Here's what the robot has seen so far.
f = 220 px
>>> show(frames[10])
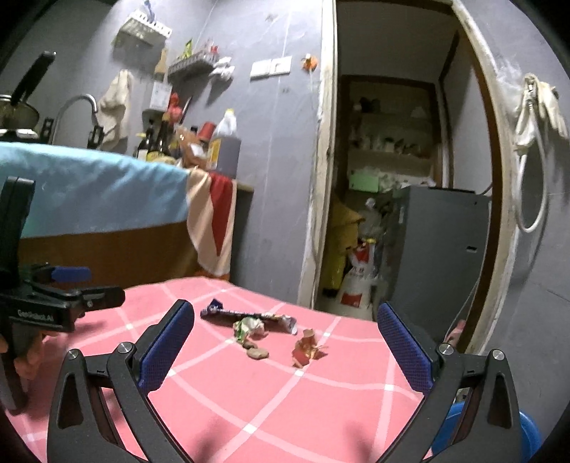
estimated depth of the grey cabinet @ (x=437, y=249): 0.844m
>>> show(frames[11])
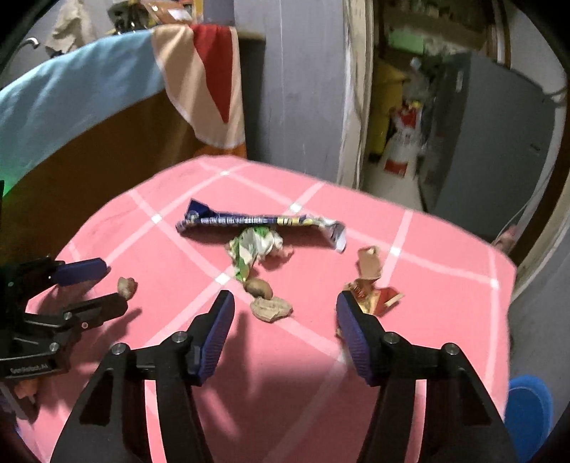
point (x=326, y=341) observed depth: 0.125m
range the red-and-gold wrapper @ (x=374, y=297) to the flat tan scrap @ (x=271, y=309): 0.070m
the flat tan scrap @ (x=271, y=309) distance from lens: 0.137m
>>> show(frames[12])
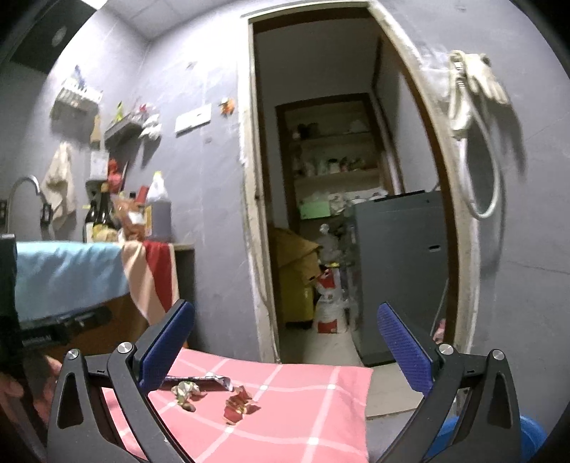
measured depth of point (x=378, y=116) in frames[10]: 1.669m
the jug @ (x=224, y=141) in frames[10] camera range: 0.594m
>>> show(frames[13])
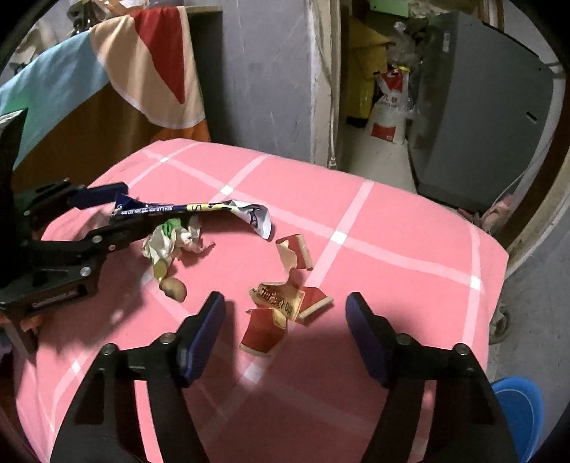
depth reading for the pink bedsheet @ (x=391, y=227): 0.150m
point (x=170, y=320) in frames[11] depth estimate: 0.134m
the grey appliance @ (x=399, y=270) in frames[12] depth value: 0.908m
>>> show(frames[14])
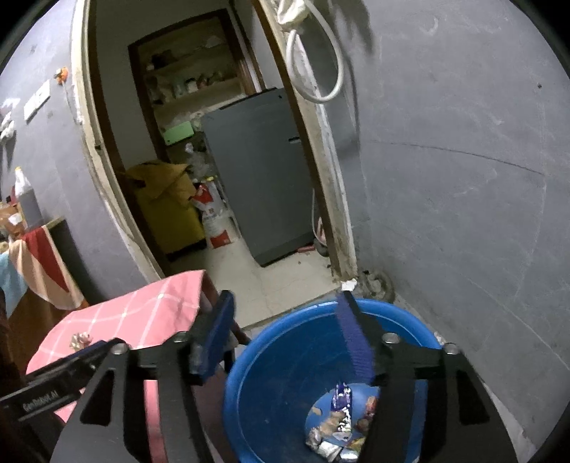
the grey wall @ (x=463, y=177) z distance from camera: 0.325m
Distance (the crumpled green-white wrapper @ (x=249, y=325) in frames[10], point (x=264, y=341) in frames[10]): 0.032m
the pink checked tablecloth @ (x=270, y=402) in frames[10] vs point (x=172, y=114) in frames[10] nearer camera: the pink checked tablecloth @ (x=270, y=402) in frames[10]
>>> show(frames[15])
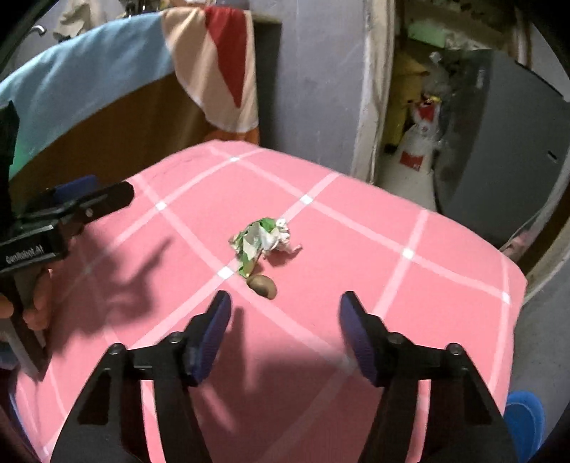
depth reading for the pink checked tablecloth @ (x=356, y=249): 0.168m
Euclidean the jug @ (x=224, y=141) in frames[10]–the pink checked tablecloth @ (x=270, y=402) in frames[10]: 0.635m
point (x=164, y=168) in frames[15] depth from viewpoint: 0.229m
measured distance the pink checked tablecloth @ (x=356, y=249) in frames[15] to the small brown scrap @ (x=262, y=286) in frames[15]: 0.080m
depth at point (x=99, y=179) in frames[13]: 0.201m
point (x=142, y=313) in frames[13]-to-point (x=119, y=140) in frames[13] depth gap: 0.136m
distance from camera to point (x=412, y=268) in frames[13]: 0.124m
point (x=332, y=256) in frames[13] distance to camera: 0.142m
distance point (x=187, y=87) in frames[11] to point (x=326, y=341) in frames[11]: 0.406m
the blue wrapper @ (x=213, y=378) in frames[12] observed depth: 0.273m
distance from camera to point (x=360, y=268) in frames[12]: 0.957m
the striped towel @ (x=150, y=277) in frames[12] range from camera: 0.496m
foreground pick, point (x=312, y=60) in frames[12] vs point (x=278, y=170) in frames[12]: point (x=312, y=60) in frames[12]
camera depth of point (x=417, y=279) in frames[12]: 0.888m
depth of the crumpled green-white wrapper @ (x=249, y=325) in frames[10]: 0.282m
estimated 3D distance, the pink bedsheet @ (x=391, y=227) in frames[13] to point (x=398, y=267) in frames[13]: 0.035m
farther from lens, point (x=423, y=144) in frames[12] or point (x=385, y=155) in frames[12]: point (x=385, y=155) in frames[12]
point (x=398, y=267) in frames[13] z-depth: 0.128m
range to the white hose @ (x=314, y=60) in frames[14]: 0.519m
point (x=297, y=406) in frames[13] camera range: 0.087m
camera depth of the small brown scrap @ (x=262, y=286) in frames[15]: 0.142m
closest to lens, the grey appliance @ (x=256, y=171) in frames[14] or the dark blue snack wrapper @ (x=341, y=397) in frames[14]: the dark blue snack wrapper
